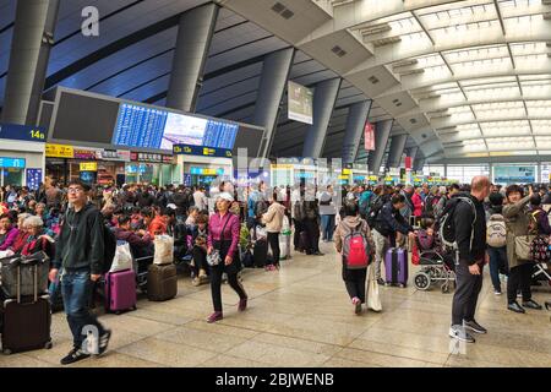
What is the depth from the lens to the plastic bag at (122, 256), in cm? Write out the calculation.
Edge pixels: (123, 240), (115, 272)
Real size across the line of sight: about 39.4 cm
Size in the image = sqrt((123 - 115)^2 + (272 - 240)^2) = 33 px
Focal length: about 430 px
Distance = focal length * real size / size in the image = 430 * 39.4 / 33 = 513.4 cm
